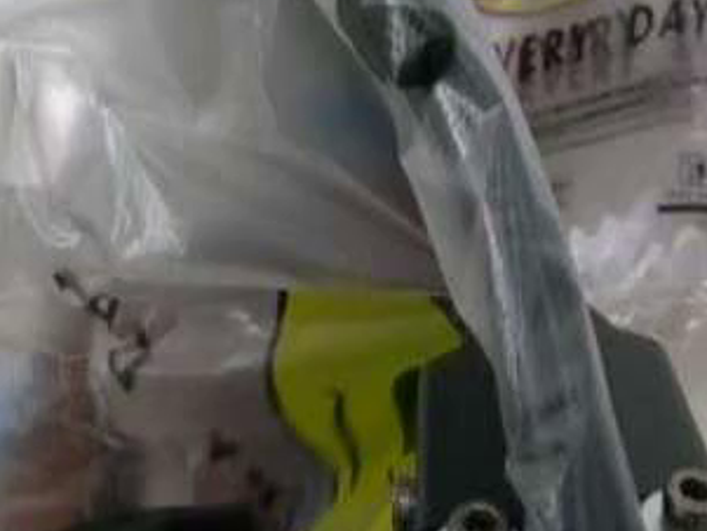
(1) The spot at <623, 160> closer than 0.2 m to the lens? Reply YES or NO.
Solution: NO
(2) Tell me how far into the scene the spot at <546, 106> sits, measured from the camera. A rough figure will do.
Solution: 0.39 m
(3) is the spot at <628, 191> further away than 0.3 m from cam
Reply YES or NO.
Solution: YES
